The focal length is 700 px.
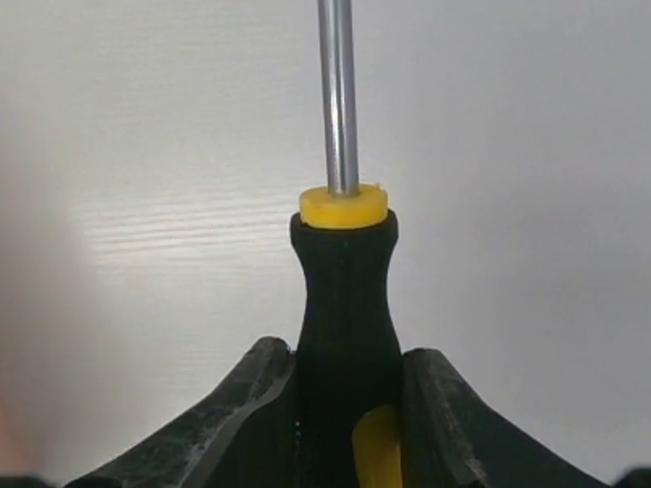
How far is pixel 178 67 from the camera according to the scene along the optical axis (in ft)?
1.299

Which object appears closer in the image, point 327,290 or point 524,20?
point 327,290

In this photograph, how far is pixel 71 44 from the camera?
1.320 feet

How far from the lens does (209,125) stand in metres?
0.395

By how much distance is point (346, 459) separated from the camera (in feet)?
0.421

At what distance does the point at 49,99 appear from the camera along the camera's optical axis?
1.329 feet

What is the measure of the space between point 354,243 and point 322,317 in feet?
0.050

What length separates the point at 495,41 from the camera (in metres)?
0.376

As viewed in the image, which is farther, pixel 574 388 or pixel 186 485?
pixel 574 388

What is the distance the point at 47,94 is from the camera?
0.405m

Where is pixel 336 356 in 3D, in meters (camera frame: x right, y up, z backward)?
(0.002, -0.021, -0.130)

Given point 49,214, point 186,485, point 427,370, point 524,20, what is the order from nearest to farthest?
point 186,485
point 427,370
point 524,20
point 49,214

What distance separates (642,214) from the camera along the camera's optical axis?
0.370 metres

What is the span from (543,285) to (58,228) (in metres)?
0.276

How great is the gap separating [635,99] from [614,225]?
69 mm

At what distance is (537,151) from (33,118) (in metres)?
0.284

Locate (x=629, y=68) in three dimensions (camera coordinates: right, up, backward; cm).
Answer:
(16.4, 9.4, -36.9)

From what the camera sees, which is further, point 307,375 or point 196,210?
point 196,210

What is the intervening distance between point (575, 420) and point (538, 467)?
1.089 ft

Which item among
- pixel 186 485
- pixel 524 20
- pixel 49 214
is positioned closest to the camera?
pixel 186 485

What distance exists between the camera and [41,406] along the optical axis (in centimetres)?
41.2

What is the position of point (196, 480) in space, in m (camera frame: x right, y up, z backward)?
(-0.013, -0.024, -0.071)

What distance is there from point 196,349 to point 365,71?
183 millimetres
